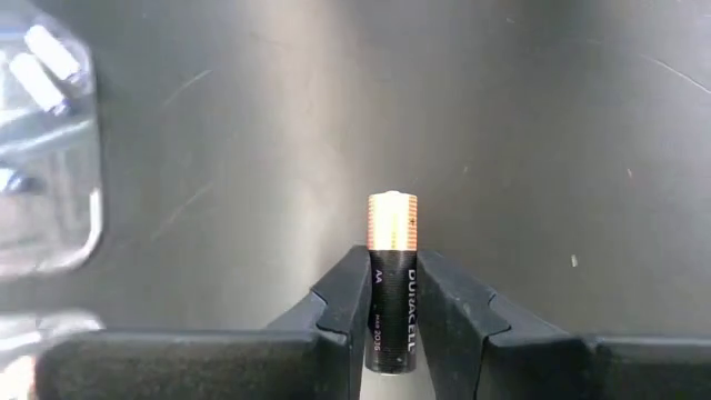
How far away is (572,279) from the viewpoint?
0.555ft

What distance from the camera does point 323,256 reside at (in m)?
0.187

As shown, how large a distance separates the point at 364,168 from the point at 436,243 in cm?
5.3

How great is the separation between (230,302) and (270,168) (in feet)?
0.247

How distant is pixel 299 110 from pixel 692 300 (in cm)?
21.0

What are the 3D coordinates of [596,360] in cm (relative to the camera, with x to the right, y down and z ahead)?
(2.3, 1.5, 3.4)

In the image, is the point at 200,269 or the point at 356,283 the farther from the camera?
the point at 200,269

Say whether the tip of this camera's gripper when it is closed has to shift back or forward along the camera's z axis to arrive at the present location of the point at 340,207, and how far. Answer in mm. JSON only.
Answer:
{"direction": "forward", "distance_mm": 79}

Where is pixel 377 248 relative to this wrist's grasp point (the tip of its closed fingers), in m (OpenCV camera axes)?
(-0.005, -0.007, -0.010)

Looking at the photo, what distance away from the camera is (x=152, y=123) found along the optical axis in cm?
21.0

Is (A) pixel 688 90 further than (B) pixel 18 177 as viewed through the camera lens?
No

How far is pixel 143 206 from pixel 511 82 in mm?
212

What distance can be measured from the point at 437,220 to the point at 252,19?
0.512 feet

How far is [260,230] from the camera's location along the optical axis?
0.636ft

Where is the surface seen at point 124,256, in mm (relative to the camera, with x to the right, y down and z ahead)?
(-133, 30, 204)

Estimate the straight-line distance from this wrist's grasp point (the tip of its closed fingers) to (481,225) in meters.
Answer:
0.085

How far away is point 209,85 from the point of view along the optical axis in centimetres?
20.8

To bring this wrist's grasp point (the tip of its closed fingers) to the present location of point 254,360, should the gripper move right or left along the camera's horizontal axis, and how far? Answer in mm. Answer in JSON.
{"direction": "left", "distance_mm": 20}

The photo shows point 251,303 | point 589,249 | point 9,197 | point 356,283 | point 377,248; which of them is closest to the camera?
point 356,283

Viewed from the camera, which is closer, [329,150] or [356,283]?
[356,283]

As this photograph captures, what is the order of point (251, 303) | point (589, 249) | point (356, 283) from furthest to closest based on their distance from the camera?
point (251, 303)
point (589, 249)
point (356, 283)

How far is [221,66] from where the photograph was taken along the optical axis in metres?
0.208

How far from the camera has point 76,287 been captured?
0.204 m

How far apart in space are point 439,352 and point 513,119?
0.461 feet

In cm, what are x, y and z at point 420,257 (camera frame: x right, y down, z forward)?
(1.7, 1.5, 9.7)

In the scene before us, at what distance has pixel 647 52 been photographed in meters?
0.175

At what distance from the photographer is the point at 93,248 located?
8.09 inches
